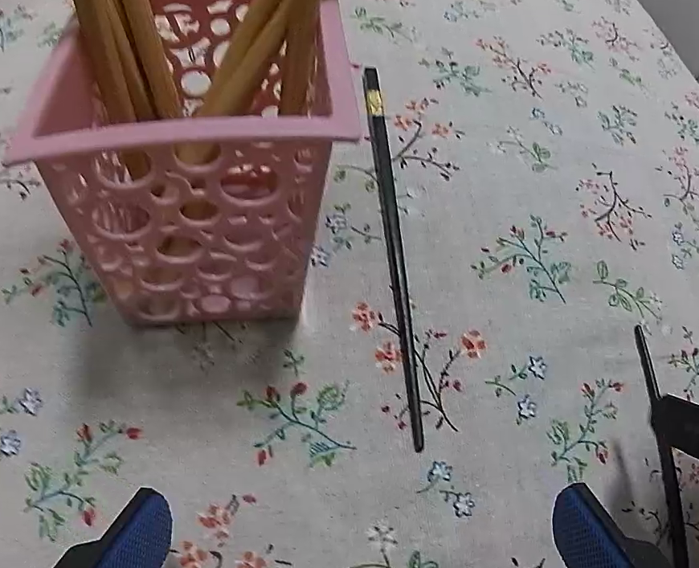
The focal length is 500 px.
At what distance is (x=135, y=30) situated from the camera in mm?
122

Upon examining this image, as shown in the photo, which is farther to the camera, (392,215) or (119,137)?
(392,215)

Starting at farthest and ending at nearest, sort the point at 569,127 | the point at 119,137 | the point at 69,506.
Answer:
the point at 569,127 → the point at 69,506 → the point at 119,137

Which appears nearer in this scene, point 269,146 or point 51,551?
point 269,146

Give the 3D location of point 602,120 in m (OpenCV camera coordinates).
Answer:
(0.161, -0.112, 0.280)

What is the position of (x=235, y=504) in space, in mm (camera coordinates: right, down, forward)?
(-38, 72, 149)

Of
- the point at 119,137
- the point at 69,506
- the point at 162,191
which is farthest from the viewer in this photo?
the point at 69,506

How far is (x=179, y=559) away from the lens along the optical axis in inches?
5.38

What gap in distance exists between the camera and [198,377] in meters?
0.168

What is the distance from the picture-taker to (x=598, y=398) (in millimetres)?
188

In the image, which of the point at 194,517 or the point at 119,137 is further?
the point at 194,517

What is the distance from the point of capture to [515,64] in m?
0.288

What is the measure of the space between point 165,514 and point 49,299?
107 millimetres

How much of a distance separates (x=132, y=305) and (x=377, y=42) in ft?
0.684

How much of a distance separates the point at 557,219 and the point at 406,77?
0.113 m

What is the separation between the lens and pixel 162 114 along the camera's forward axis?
14.0 cm

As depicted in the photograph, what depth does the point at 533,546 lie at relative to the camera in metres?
0.155

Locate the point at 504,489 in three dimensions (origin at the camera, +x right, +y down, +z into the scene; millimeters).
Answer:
(58, 75, 165)

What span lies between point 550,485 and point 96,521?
0.549ft

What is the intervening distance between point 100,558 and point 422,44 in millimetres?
298

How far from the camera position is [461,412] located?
17.7 cm

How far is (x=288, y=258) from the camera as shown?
0.145m

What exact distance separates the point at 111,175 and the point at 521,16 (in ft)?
1.098
